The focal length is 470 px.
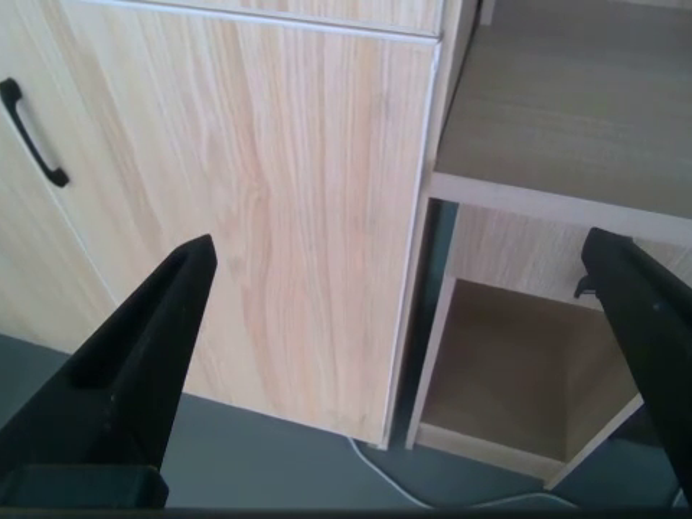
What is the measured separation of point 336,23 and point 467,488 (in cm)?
87.0

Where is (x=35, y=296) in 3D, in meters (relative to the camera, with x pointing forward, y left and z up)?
(0.887, 0.578, -0.069)

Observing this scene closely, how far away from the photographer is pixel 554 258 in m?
0.459

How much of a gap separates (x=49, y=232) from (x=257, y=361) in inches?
14.08

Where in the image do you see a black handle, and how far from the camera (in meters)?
[28, 134], 0.508 meters

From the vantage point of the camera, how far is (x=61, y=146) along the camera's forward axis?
0.527 m

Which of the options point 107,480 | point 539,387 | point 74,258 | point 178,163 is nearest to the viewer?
point 107,480

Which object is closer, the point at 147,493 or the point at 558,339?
the point at 147,493

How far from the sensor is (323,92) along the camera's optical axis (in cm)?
38.8

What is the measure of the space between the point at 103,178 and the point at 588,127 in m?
0.522

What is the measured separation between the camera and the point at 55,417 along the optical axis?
0.076m

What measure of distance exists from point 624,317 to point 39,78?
1.775 feet

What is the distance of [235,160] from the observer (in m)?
0.467

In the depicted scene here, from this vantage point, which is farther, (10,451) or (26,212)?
(26,212)

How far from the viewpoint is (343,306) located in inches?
23.50

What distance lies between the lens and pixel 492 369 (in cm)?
92.1

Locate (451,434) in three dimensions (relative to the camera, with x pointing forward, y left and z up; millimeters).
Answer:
(859, -192, -319)

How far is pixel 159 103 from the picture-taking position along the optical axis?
1.454 feet
